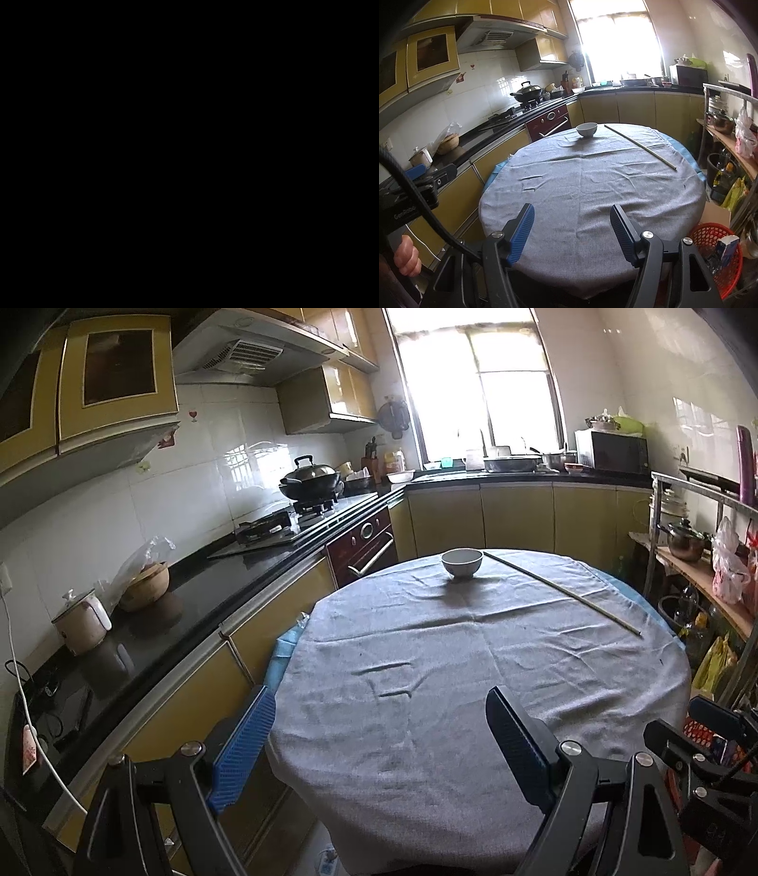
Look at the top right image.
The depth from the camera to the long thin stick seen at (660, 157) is 45 centimetres.
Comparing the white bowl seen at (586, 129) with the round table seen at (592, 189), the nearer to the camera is the round table.
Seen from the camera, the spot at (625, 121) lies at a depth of 147 centimetres.
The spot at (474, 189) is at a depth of 57 centimetres.
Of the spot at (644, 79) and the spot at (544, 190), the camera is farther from the spot at (644, 79).
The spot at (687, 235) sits 21 centimetres from the camera.
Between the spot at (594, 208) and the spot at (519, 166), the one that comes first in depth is the spot at (594, 208).
